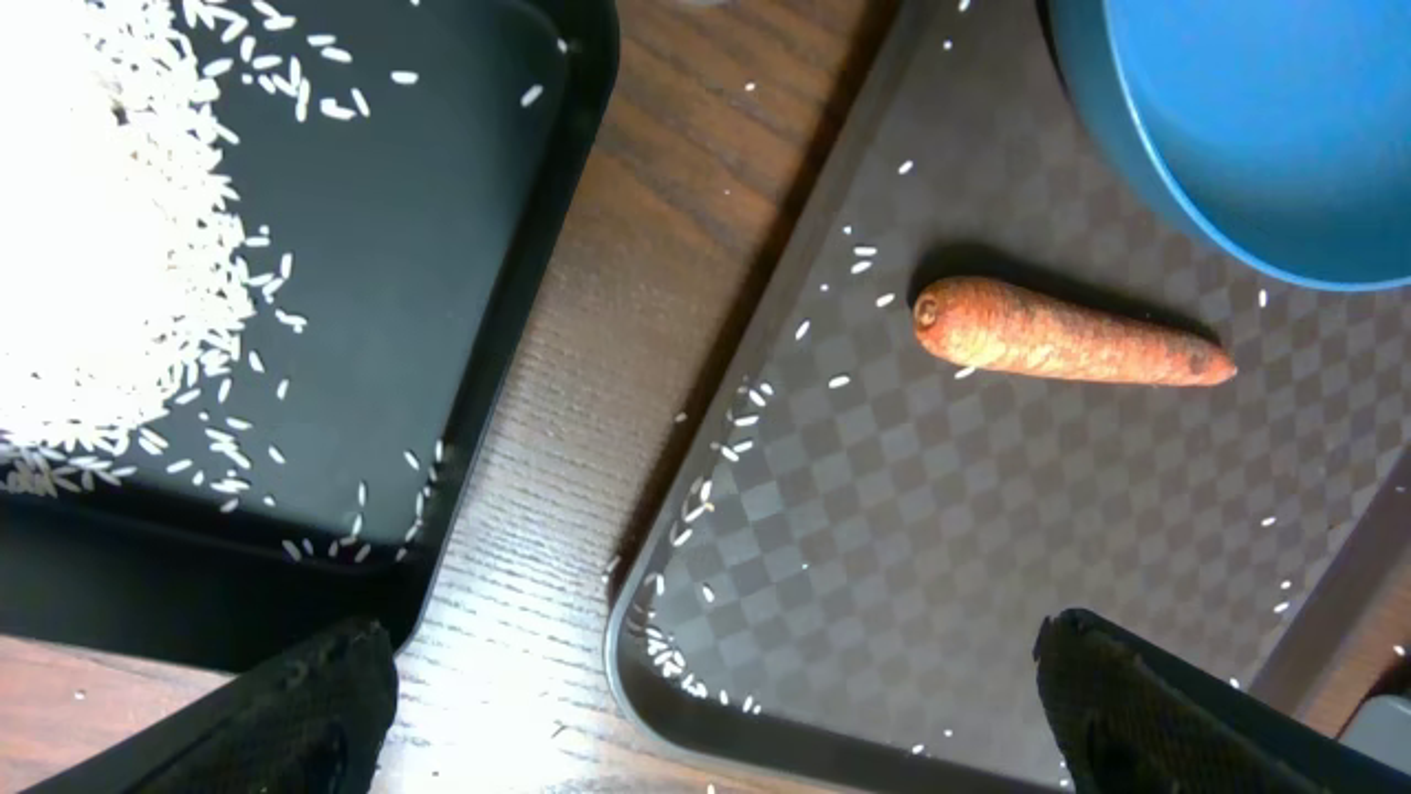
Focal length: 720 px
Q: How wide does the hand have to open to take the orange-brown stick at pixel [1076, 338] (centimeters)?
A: About 2.3 centimeters.
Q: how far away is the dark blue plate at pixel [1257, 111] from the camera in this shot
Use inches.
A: The depth is 9.0 inches.
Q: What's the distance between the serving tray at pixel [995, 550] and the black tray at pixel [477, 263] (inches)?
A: Straight line: 7.9 inches.
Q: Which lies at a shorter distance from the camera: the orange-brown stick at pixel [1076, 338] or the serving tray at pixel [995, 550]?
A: Pretty sure it's the orange-brown stick.
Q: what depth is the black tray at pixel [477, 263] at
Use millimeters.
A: Estimated at 195 millimeters.
